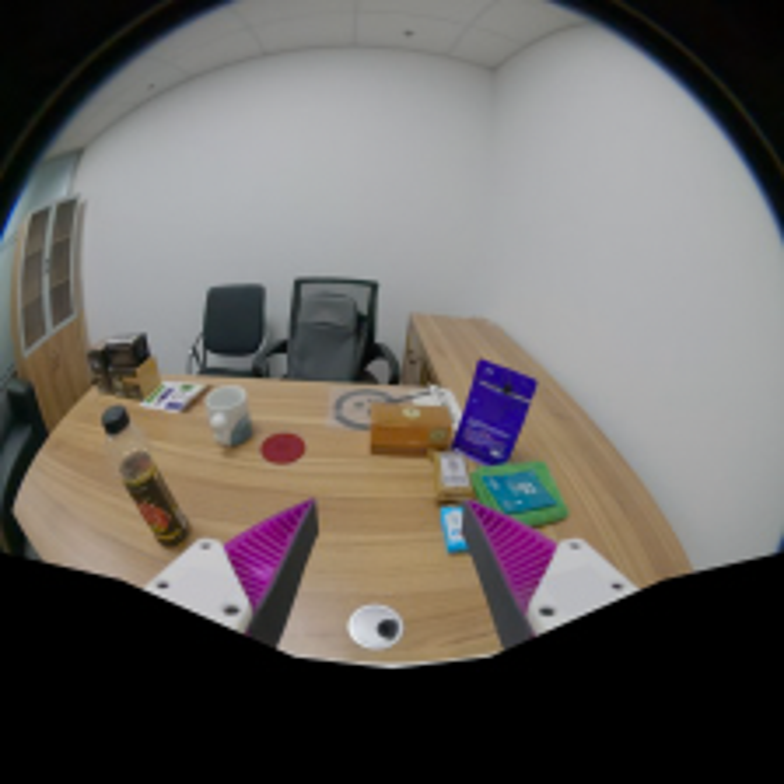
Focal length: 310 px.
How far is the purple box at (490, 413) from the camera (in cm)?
60.5
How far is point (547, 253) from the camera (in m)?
1.040
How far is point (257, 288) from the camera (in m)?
1.465
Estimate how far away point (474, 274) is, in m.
1.785
